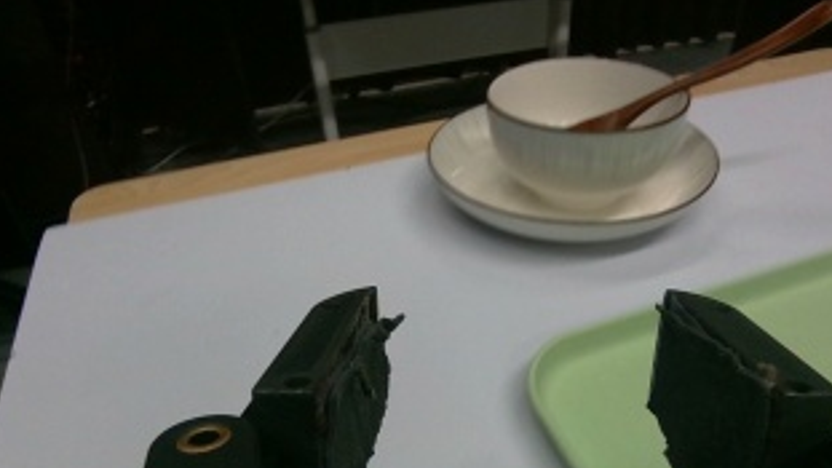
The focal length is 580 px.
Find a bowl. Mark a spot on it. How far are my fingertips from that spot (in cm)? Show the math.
Where the fingertips would meet: pixel (517, 326), depth ≈ 11.2 cm
Bowl: pixel (581, 169), depth ≈ 30.8 cm
Ahead = object depth − fingertip depth = 30.8 − 11.2 = 19.6 cm
Right of the fingertips ≈ 5.2 cm
Down from the fingertips ≈ -8.0 cm
Distance = √(ahead² + right² + down²) = √(19.6² + 5.2² + (-8.0)²) = 21.8 cm
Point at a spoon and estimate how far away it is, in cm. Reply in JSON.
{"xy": [632, 108], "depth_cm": 33.8}
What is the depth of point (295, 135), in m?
1.961
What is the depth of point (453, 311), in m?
0.301
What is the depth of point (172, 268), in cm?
33.5
